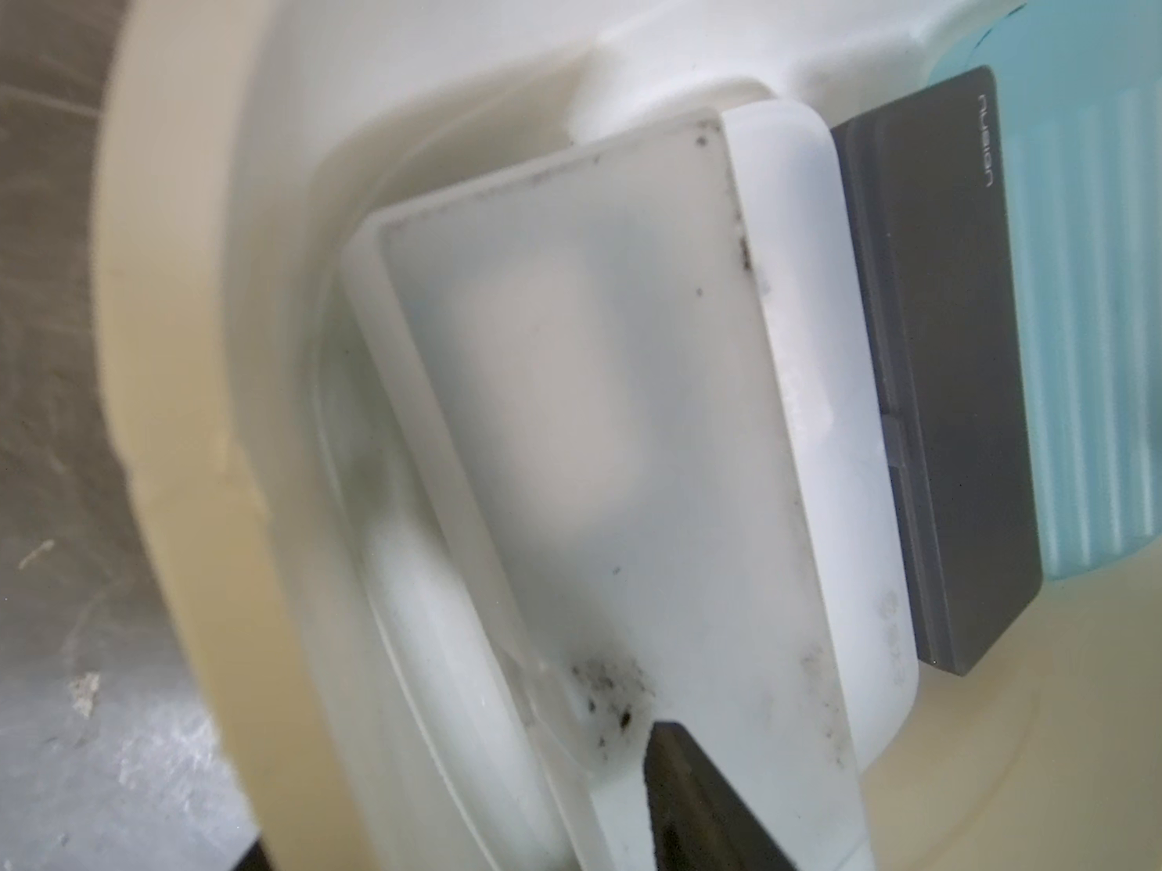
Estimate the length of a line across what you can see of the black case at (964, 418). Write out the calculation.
True size ≈ 18.5 cm
Opposite edges: (912, 95), (1000, 635)
Size in the image = √((1000 - 912)² + (635 - 95)²) = 547 px
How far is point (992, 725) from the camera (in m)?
0.211
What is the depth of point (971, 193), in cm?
17.8
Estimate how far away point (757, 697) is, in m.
0.111
